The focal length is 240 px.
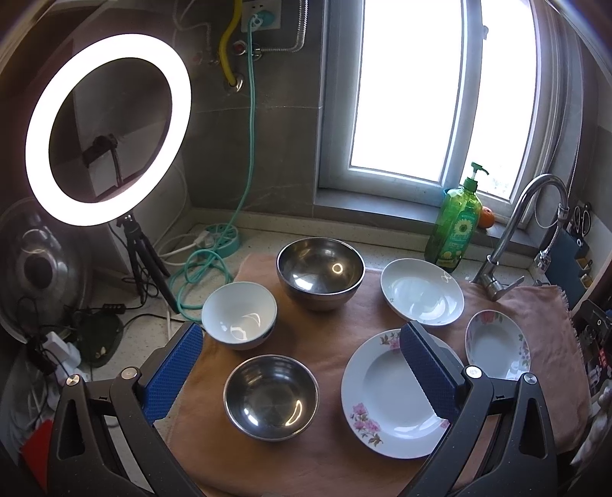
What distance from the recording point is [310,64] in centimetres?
36.2

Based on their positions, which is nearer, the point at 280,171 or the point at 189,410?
the point at 189,410

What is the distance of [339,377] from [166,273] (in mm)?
411

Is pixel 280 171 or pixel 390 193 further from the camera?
pixel 390 193

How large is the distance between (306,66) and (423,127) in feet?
1.197

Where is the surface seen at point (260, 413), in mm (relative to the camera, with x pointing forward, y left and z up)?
(239, 52, -197)

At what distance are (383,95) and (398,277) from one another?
469mm

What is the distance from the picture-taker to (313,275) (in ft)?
1.329

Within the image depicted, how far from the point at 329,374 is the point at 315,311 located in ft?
0.378

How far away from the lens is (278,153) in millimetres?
502

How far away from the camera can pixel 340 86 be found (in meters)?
0.473

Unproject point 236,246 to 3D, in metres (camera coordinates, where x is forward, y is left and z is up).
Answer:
(0.558, 0.158, 0.019)

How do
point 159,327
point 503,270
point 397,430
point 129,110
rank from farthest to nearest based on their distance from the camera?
point 503,270 > point 159,327 > point 129,110 > point 397,430

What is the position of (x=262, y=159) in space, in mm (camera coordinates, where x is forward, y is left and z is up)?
(517, 92, 221)

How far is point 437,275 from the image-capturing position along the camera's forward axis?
0.439m

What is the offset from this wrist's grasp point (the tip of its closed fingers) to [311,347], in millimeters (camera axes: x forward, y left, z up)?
(205, -14, -107)

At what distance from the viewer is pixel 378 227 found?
577mm

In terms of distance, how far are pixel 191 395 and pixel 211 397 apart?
0.095 ft

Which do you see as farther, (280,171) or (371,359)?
(280,171)

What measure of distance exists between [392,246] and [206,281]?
46.6cm

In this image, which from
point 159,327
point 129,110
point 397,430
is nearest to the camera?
point 397,430

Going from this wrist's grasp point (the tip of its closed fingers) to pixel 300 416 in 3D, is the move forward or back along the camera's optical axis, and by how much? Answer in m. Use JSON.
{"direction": "forward", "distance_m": 0.106}

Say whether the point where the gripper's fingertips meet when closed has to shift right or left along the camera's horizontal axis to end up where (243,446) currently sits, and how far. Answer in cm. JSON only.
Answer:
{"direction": "left", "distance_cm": 7.4}

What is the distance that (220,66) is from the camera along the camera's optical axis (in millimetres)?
369

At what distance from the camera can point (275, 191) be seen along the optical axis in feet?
1.859

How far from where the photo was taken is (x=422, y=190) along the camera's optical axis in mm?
604

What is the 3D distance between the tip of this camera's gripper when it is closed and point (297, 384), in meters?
0.185
